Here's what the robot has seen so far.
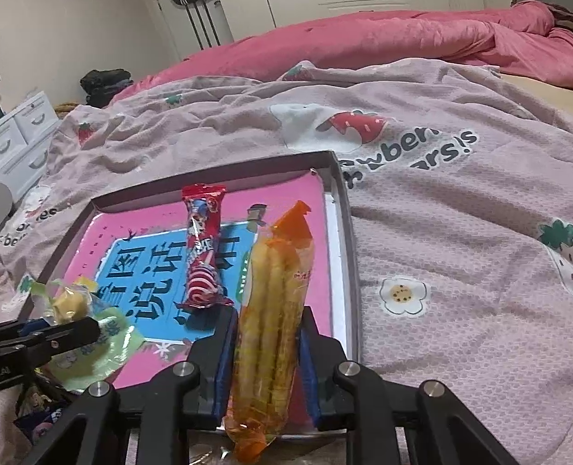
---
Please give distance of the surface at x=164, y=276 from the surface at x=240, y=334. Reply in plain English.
The straight-line distance between the surface at x=164, y=276 and the surface at x=240, y=334 is 0.150 m.
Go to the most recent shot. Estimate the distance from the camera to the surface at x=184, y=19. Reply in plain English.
The z-distance from the camera to the surface at x=184, y=19 is 2.360 m.
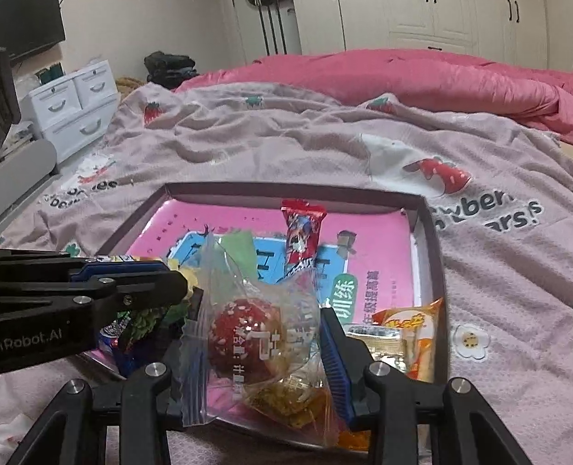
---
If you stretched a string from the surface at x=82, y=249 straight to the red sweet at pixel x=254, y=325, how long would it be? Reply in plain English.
The distance of the surface at x=82, y=249 from the red sweet at pixel x=254, y=325 is about 0.323 m.
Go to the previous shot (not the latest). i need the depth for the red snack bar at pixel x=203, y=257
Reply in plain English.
The distance between the lens and the red snack bar at pixel x=203, y=257 is 0.184 m.
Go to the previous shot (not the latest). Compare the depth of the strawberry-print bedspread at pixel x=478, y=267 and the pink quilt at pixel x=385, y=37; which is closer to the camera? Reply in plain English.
The nearer to the camera, of the strawberry-print bedspread at pixel x=478, y=267 and the pink quilt at pixel x=385, y=37, is the strawberry-print bedspread.
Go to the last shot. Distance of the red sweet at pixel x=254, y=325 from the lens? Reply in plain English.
The range from the camera to the red sweet at pixel x=254, y=325 is 0.099 m.
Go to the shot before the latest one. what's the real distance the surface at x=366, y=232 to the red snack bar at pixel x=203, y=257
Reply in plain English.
The Euclidean distance from the surface at x=366, y=232 to the red snack bar at pixel x=203, y=257 measures 0.121 m.
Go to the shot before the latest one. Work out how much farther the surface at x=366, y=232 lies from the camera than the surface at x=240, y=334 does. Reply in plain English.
Along the optical axis, the surface at x=366, y=232 is offset behind the surface at x=240, y=334 by 0.117 m.
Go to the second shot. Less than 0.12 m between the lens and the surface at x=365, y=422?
yes
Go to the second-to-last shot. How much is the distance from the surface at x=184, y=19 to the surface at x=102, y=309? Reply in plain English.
The direct distance between the surface at x=184, y=19 and the surface at x=102, y=309 works out to 3.449 m.
